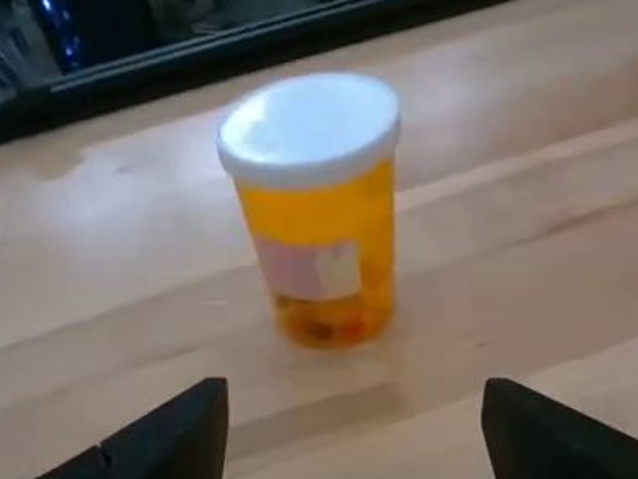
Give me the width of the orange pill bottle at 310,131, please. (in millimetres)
40 millimetres
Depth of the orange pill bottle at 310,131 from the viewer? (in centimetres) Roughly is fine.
13 centimetres
